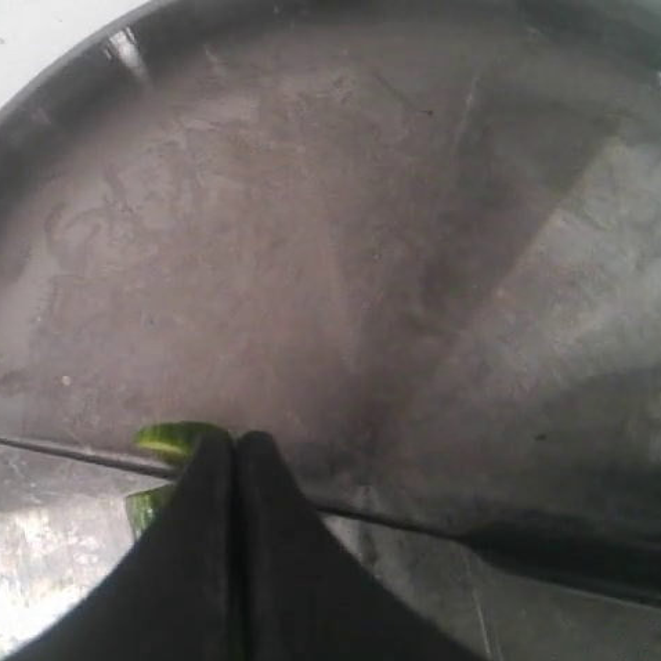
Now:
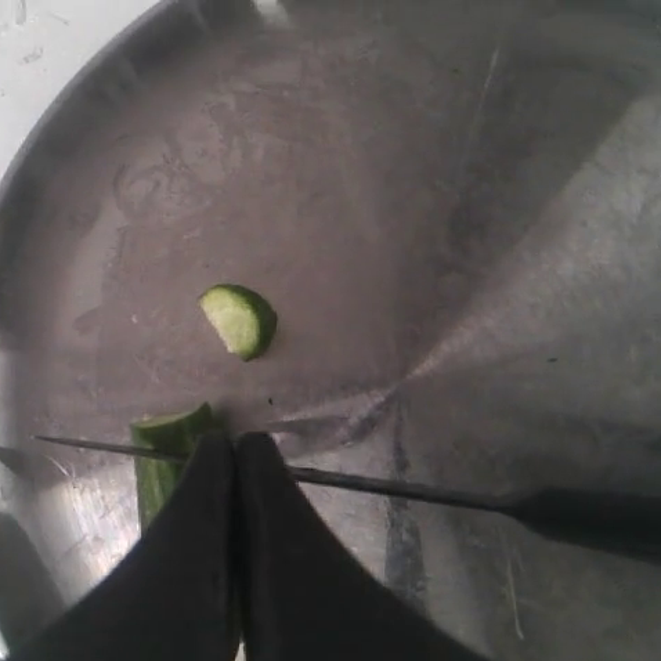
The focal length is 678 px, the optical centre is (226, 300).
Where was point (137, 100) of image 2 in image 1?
[76, 134]
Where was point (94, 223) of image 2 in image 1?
[24, 271]
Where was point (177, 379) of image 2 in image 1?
[114, 453]
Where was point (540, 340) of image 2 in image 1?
[524, 415]
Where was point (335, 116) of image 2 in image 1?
[297, 158]
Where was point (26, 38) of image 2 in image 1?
out of view
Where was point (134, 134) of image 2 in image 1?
[72, 172]
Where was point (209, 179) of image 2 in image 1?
[156, 223]
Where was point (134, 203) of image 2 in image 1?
[70, 250]
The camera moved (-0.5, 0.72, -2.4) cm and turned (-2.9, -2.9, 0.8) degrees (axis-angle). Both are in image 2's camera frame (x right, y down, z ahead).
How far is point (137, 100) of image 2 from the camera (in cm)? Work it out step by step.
Match in image 1: (76, 134)
Lens distortion: small
Corrected for the turn = (76, 134) rotated by (2.9, 2.9, -0.8) degrees = (107, 101)
Parallax in x = 107 − 137 = -30 px
Pixels from centre = 107 − 226 = -119 px
Depth = (focal length × move right − pixels from centre × move ahead) ÷ parallax = (678 × (-0.5) − (-119) × (-2.4)) ÷ (-30) = (-339 − 285.6) ÷ (-30) = -624.6 ÷ (-30) = 20.8 cm
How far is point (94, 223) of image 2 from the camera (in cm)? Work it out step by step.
Match in image 1: (24, 271)
Lens distortion: small
Corrected for the turn = (24, 271) rotated by (2.9, 2.9, -0.8) degrees = (60, 240)
Parallax in x = 60 − 94 = -34 px
Pixels from centre = 60 − 226 = -166 px
Depth = (focal length × move right − pixels from centre × move ahead) ÷ parallax = (678 × (-0.5) − (-166) × (-2.4)) ÷ (-34) = (-339 − 398.4) ÷ (-34) = -737.4 ÷ (-34) = 21.7 cm
